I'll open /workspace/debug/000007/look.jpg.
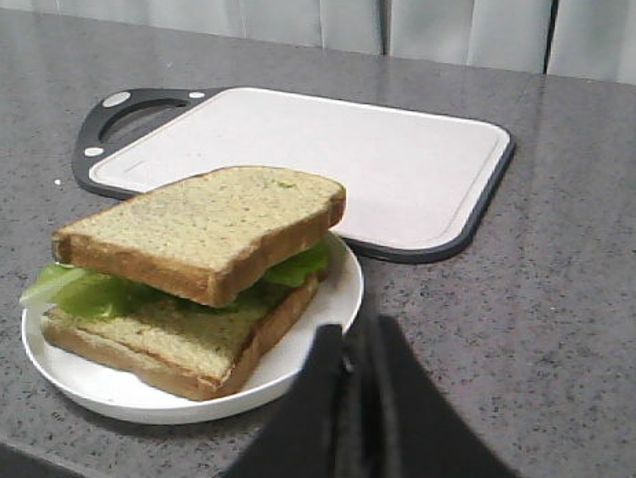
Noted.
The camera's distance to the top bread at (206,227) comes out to 348 millimetres.
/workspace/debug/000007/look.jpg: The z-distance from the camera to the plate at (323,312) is 386 millimetres.
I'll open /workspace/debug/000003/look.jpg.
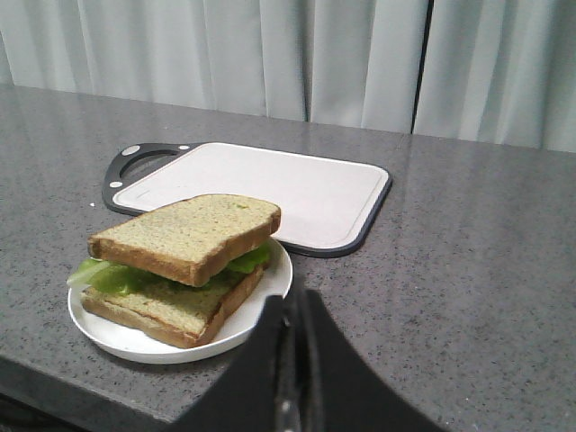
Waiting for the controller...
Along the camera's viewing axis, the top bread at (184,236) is 342 millimetres out.
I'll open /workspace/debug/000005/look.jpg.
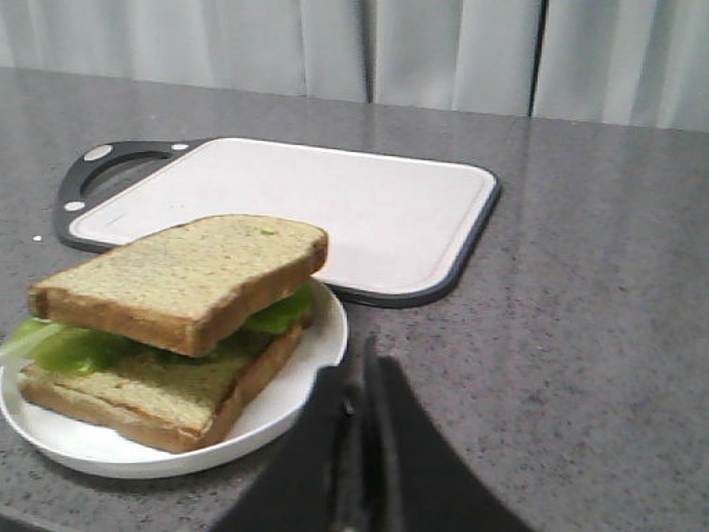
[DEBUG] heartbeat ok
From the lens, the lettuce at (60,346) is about 344 millimetres away.
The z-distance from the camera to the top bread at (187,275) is 343 millimetres.
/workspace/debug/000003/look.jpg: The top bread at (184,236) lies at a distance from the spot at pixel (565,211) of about 446 millimetres.
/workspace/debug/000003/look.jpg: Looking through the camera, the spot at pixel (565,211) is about 524 millimetres away.
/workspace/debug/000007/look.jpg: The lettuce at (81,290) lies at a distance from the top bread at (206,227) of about 71 millimetres.
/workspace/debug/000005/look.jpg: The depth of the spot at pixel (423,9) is 765 millimetres.
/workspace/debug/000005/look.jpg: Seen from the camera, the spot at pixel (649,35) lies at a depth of 696 millimetres.
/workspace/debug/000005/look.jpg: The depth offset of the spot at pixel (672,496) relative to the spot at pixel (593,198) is -274 millimetres.
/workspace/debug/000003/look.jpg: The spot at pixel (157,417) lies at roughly 280 millimetres from the camera.
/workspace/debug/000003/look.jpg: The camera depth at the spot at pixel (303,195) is 545 millimetres.
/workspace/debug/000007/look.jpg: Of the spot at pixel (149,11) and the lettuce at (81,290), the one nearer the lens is the lettuce at (81,290).
